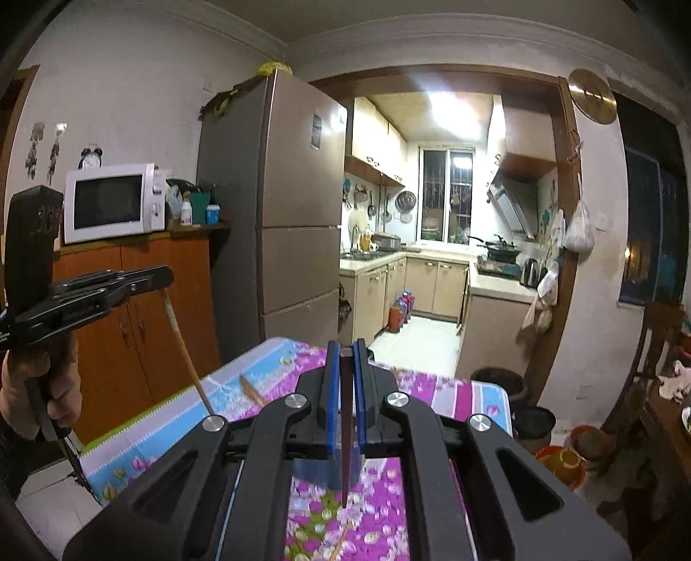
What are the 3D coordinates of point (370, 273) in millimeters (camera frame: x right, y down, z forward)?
(191, -96, 2124)

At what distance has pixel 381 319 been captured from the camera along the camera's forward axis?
254.4cm

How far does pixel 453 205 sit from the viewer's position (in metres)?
3.26

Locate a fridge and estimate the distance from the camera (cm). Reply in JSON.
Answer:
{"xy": [294, 216], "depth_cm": 107.6}

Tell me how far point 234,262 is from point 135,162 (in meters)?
0.74

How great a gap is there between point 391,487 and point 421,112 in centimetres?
288.0

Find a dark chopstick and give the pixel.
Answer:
(346,453)

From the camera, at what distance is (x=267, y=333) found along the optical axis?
1056 millimetres

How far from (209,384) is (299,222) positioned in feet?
2.50

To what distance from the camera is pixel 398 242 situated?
3091 mm

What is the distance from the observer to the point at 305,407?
0.07 m

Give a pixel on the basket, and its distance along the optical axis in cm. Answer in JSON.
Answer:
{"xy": [326, 468], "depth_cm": 32.6}

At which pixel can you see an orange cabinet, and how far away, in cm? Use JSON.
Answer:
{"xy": [138, 311], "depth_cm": 73.9}

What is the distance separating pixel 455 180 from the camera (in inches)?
124.14

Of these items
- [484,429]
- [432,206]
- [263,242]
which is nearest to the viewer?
[484,429]

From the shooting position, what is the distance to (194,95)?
99.3 centimetres

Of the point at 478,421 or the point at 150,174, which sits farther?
the point at 150,174

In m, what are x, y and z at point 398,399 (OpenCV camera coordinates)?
(0.016, 0.036, 0.077)

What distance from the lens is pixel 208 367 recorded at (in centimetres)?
107.1

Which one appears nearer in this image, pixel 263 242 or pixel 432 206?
pixel 263 242

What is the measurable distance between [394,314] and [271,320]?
6.204 feet
